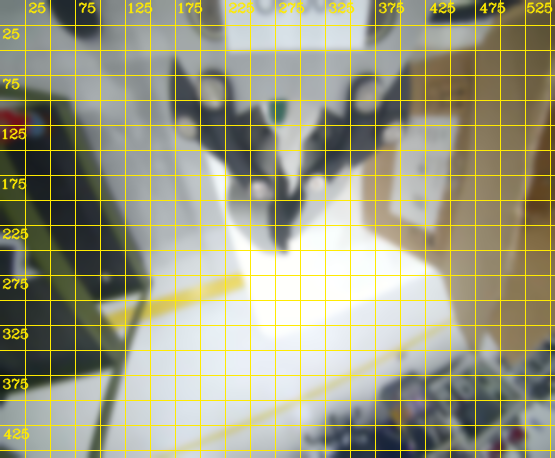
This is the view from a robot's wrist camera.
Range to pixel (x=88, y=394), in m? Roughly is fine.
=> 1.04
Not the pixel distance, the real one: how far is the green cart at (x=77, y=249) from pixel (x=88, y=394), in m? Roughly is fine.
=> 1.03
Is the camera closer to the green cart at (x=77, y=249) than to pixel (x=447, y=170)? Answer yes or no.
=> no
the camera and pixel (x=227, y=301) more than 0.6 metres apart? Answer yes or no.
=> yes
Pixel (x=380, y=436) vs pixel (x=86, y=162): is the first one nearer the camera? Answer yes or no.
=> no
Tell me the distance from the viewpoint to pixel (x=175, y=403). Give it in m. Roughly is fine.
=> 1.31
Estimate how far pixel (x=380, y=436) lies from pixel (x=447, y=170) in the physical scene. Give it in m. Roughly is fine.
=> 3.78
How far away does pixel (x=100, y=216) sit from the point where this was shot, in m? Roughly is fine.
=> 0.64
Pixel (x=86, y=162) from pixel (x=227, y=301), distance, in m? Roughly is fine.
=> 0.84
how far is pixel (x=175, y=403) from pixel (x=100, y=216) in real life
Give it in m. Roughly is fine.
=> 1.38
